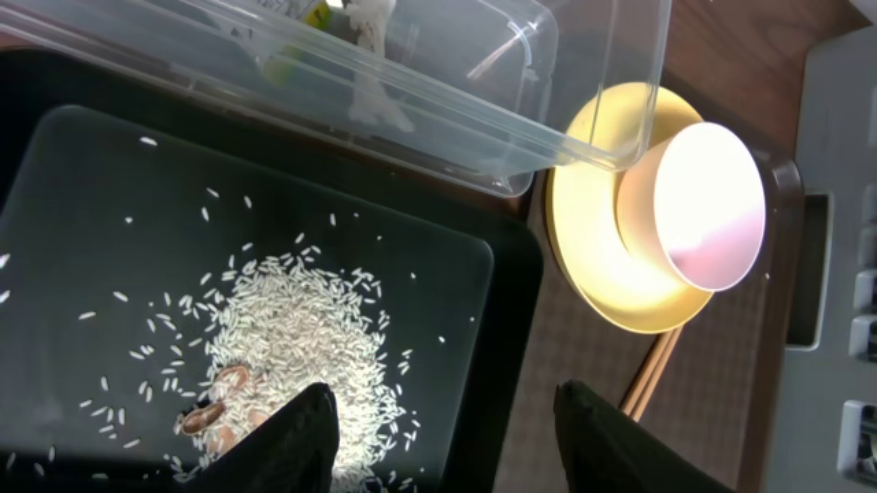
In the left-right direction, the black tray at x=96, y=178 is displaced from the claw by 16.1 centimetres to the left.
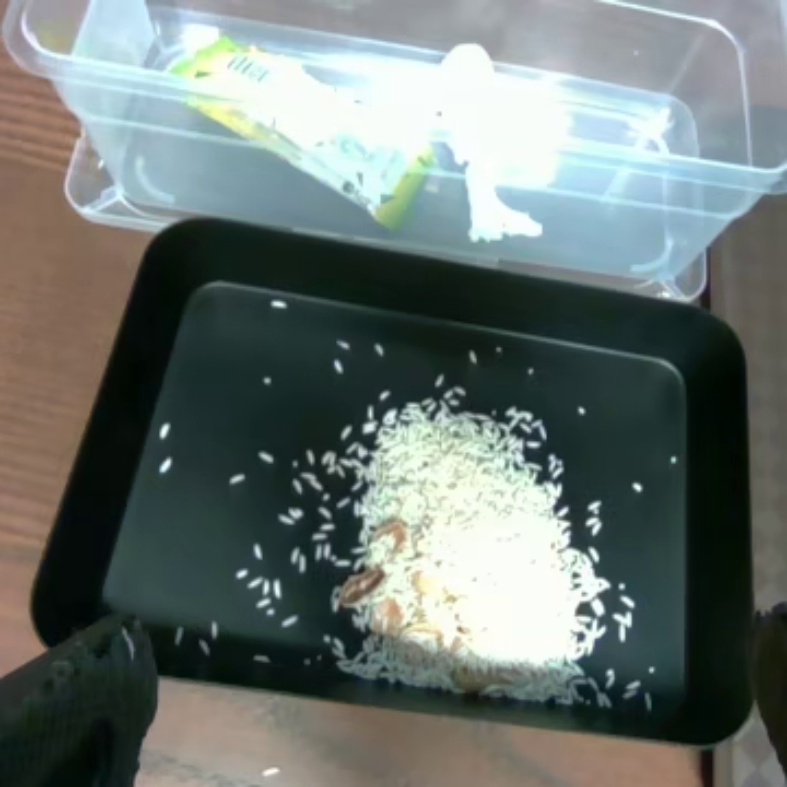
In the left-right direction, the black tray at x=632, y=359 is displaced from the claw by 9.3 centimetres to the right.
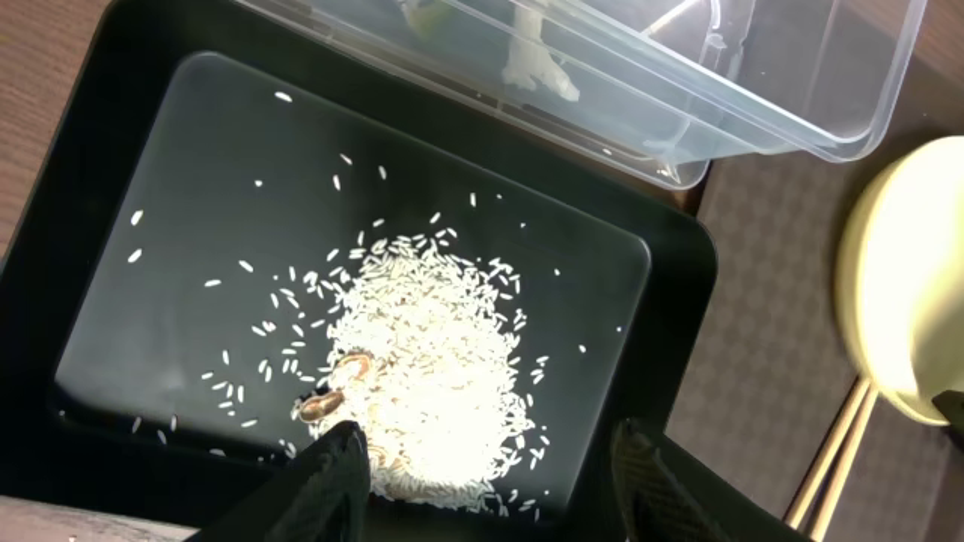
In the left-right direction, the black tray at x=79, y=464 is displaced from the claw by 15.6 centimetres to the left.
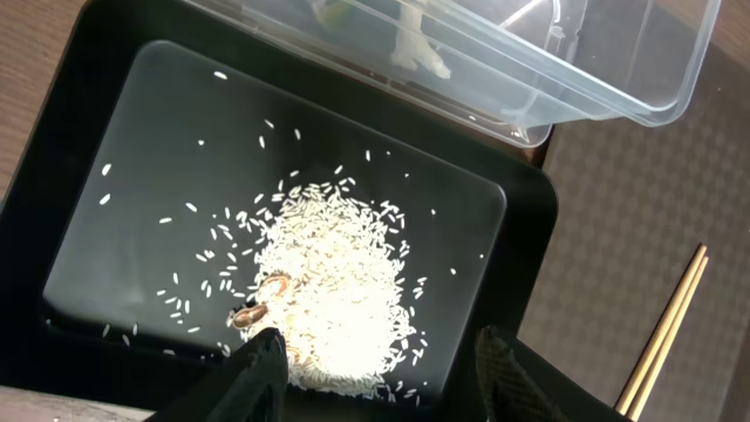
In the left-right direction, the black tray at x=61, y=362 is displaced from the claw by 15.5 centimetres to the left.
